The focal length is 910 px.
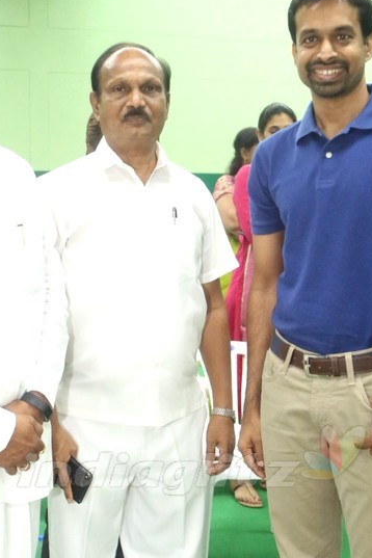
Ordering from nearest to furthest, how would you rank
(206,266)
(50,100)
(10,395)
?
1. (10,395)
2. (206,266)
3. (50,100)

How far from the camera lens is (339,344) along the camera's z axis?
1813 millimetres

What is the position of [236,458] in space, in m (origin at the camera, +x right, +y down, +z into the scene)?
(0.20, 0.71, 3.53)

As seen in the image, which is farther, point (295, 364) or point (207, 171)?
point (207, 171)

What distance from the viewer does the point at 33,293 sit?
1.82 m

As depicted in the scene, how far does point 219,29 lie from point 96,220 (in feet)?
16.6

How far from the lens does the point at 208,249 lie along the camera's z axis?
2146mm

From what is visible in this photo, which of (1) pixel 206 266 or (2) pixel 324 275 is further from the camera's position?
(1) pixel 206 266

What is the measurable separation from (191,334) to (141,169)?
388 millimetres

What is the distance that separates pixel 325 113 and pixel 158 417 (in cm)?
74

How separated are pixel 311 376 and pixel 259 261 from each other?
35 cm

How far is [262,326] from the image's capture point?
6.77ft

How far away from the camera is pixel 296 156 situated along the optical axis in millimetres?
1886

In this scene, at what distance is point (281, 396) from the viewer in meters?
1.91

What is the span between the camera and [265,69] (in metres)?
6.86

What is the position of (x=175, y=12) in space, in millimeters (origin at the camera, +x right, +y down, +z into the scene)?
(-83, -1892, 6599)

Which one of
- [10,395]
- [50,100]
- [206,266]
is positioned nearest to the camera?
[10,395]

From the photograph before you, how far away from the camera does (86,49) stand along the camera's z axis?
252 inches

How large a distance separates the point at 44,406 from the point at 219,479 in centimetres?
220

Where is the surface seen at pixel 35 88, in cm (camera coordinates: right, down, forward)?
(-104, -131, 630)

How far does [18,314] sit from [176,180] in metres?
0.54

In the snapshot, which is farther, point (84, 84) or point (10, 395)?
point (84, 84)

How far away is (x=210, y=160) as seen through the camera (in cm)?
680
